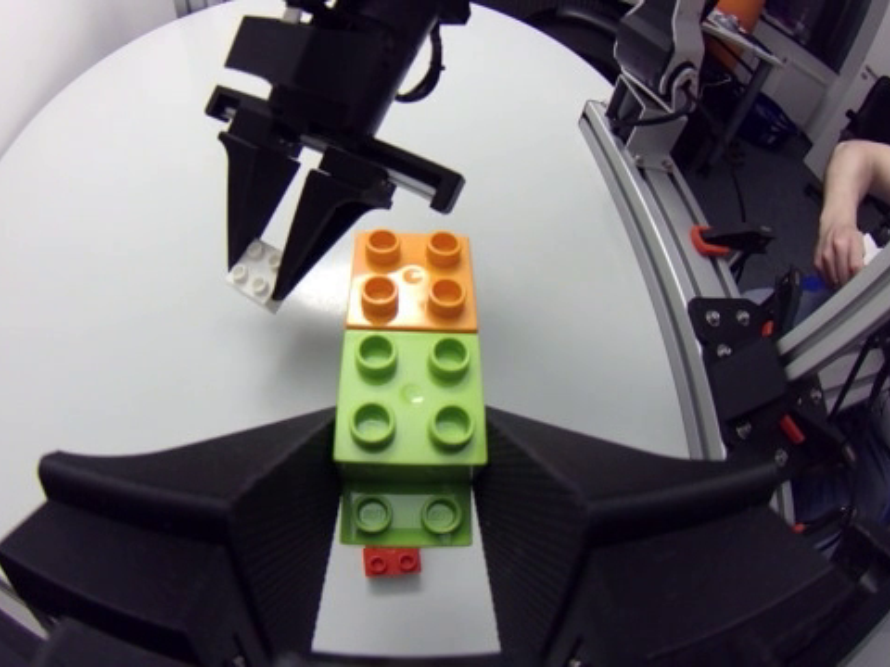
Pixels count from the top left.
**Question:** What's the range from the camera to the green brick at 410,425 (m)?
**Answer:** 0.09 m

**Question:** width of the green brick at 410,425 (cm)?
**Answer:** 3 cm

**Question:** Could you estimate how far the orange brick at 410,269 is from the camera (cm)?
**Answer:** 11 cm

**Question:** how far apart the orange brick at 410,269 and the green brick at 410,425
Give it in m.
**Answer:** 0.04 m

